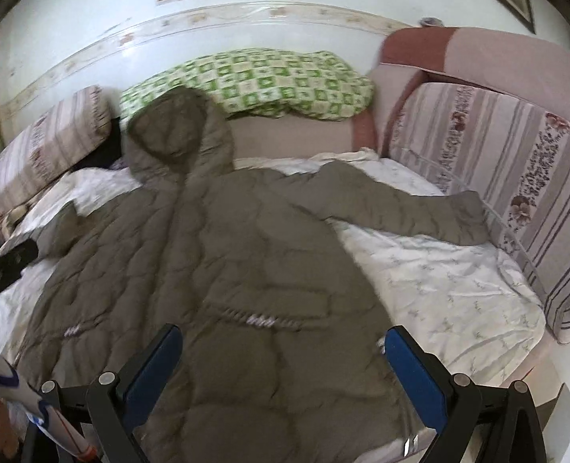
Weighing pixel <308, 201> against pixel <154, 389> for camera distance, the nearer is pixel <154, 389>.
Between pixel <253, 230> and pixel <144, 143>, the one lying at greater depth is pixel <144, 143>.
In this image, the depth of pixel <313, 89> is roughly 583mm.
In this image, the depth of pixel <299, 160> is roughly 700mm.
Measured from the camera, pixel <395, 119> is 688mm away.
